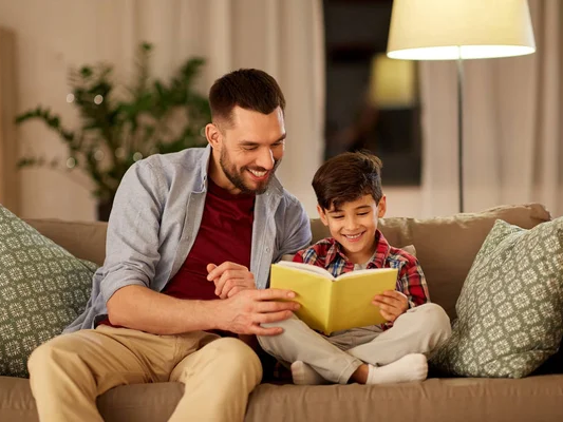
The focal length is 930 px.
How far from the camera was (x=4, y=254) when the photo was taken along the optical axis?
2510 millimetres

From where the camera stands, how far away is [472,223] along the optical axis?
9.18ft

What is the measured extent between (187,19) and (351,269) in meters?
2.82

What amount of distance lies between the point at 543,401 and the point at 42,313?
1288 mm

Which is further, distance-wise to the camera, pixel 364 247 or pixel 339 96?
pixel 339 96

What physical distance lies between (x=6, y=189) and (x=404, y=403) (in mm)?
3298

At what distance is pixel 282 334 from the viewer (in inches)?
88.4

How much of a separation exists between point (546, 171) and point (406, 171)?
0.77 metres

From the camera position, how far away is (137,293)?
2.29 m

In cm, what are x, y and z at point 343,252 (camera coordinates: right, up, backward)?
(17, -12, -259)

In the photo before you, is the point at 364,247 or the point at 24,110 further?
the point at 24,110

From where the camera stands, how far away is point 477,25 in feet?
11.0

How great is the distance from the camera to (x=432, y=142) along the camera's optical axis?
16.5ft

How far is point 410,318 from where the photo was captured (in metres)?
2.28

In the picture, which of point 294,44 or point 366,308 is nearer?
point 366,308

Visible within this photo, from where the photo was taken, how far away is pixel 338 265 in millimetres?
2562

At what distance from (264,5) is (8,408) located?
10.7ft

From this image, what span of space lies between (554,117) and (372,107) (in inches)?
39.6

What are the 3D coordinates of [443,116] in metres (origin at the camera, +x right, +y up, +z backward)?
(0.87, 0.51, -5.01)

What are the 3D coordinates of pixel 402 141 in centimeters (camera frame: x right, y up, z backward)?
(69, 39, -531)

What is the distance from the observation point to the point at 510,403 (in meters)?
2.18
